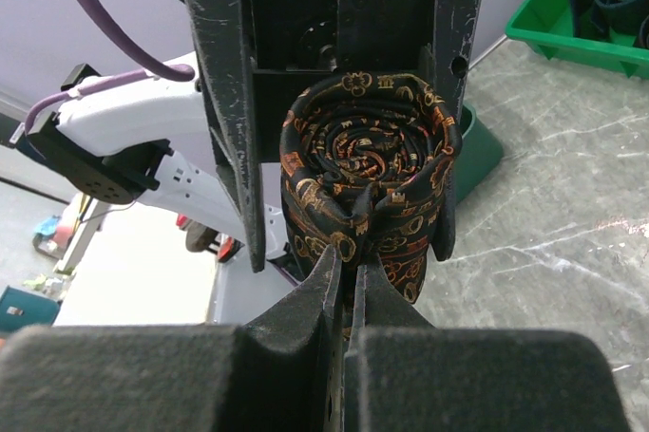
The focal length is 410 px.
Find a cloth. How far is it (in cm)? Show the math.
Location: (370, 147)
Edges: (283, 174), (446, 192)
Span in pixels = √((446 - 283)² + (192 - 174)²) = 164 px
Physical span ≈ 5.6 cm
Distance from the camera = focal length × physical span / span in pixels = 410 × 5.6 / 164 = 14.0 cm
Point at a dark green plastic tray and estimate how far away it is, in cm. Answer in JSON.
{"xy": [619, 54], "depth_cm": 41.9}
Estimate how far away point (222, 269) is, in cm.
112.2
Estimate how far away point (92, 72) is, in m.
0.410
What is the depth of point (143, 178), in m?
0.447
